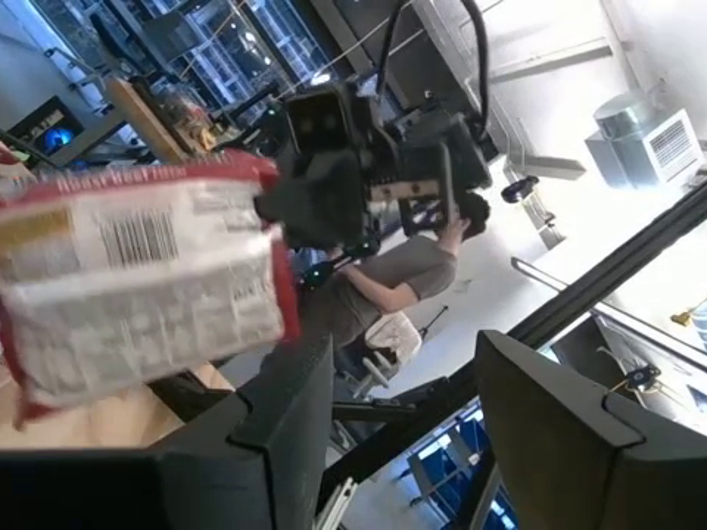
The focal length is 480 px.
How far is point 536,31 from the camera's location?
12.141 ft

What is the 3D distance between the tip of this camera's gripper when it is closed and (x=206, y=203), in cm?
16.6

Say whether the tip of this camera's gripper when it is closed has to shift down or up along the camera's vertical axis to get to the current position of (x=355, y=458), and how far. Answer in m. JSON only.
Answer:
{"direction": "down", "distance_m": 0.251}

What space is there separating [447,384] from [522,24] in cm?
398.5

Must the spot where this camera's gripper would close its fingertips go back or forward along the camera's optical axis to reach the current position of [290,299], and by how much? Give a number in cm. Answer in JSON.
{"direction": "forward", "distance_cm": 16.5}

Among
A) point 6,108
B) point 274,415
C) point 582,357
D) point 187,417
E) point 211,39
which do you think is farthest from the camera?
point 582,357

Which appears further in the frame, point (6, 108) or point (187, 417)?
point (6, 108)

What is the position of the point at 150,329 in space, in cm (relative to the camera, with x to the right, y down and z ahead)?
(-10.0, 3.2, 23.7)

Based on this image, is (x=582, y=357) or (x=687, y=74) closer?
(x=687, y=74)

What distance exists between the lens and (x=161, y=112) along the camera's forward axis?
6.156 ft

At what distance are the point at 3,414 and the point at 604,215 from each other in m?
4.371

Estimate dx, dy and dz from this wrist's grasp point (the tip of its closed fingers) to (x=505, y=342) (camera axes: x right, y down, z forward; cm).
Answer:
(1.7, -0.4, -1.3)

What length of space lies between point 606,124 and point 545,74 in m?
1.146

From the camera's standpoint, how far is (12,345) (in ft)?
0.708

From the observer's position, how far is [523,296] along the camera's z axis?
4943 mm

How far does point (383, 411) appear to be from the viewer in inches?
25.63

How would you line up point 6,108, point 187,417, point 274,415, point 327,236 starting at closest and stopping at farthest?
1. point 274,415
2. point 327,236
3. point 187,417
4. point 6,108

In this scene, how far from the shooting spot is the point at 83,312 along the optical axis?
0.724ft

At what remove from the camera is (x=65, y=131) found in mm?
2144

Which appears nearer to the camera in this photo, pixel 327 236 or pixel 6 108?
pixel 327 236

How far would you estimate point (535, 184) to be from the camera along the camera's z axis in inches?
193.12

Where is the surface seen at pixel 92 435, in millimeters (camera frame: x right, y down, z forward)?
(-246, 160, 452)

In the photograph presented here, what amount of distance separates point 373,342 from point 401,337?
8.32 inches

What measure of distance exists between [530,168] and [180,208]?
492.1cm

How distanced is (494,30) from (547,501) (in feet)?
15.569

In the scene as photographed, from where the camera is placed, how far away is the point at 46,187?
20.8cm

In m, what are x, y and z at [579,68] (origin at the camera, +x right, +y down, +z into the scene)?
(1.710, -1.485, 3.541)
